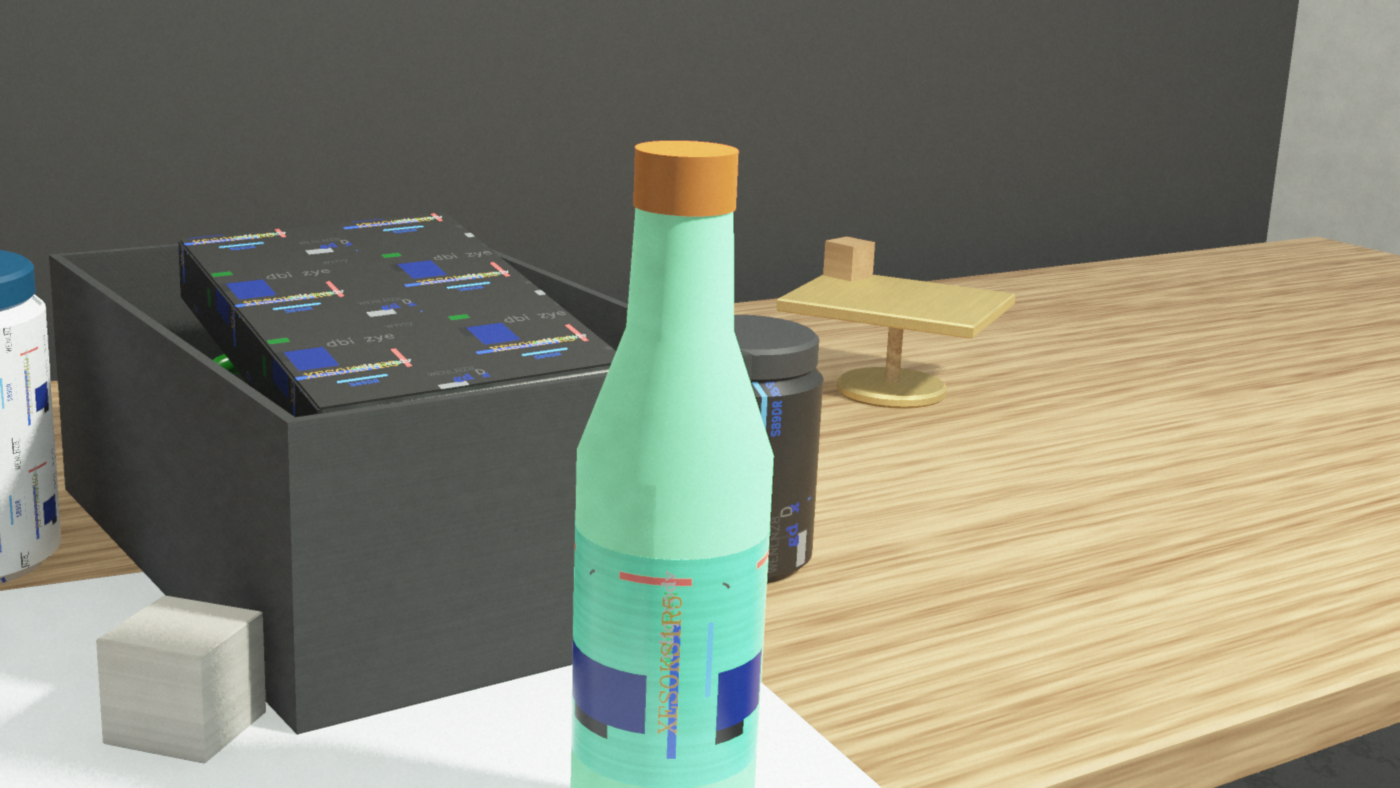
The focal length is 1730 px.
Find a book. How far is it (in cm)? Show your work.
Position in the image: (378, 314)
Opposite edges: (207, 331), (548, 296)
Size in the image = √((548 - 207)² + (331 - 296)²) = 343 px
Physical size ≈ 15.0 cm
Distance from the camera = focal length × physical size / size in the image = 1730 × 15.0 / 343 = 75.7 cm
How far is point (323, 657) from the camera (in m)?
0.63
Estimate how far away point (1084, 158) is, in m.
1.56
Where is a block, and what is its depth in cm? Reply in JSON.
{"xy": [849, 258], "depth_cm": 110.5}
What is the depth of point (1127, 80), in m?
1.56
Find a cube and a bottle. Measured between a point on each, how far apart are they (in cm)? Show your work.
Cube: pixel (181, 678), depth ≈ 60.4 cm
Bottle: pixel (672, 506), depth ≈ 50.2 cm
Gap in the image plane ≈ 18.5 cm
Depth gap = 60.4 - 50.2 = 10.2 cm
Distance = √(gap in the image plane² + depth gap²) = √(18.5² + 10.2²) = 21.1 cm
